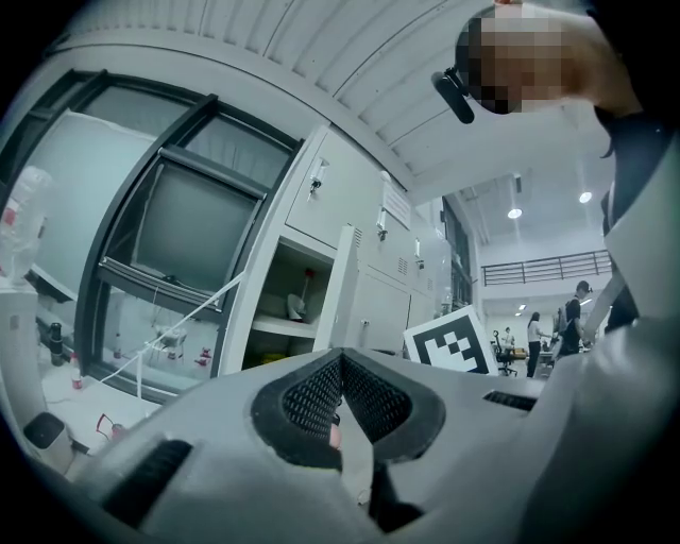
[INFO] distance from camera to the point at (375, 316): 0.53 m.
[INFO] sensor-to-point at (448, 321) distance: 0.11 m.
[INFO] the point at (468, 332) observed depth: 0.10 m.
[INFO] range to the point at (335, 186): 0.48 m.
